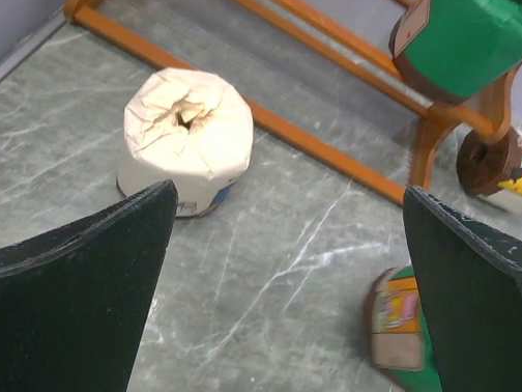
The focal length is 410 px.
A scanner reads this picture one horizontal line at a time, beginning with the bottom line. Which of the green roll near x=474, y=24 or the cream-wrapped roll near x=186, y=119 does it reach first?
the cream-wrapped roll
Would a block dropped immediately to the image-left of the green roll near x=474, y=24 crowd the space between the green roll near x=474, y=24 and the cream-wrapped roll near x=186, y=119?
yes
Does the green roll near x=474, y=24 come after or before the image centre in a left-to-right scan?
after
